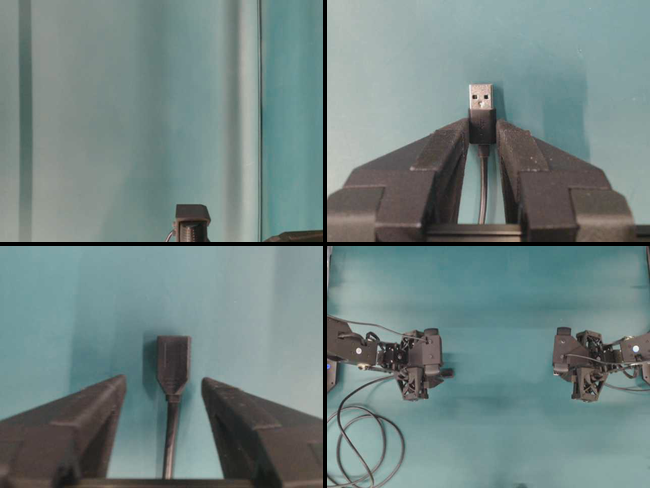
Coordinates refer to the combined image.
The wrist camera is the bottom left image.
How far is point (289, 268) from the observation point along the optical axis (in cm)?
18.4

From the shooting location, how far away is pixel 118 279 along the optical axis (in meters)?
0.180

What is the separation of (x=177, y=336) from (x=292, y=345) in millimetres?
68

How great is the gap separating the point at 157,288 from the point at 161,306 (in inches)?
0.41

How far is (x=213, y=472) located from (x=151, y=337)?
0.087 meters

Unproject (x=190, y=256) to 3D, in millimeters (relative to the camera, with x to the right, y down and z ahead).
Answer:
(19, -62, 182)

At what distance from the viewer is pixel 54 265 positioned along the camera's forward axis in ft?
0.586

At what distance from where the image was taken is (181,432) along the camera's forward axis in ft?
0.605

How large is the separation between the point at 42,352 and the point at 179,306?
8.1 cm

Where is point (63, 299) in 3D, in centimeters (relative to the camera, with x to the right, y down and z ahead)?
(-5.2, -3.7, 17.9)

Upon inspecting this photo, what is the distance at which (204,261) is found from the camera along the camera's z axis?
0.182 meters

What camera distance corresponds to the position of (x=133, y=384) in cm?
18.2

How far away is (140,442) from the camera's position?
0.604 ft

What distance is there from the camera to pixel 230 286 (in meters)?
0.183
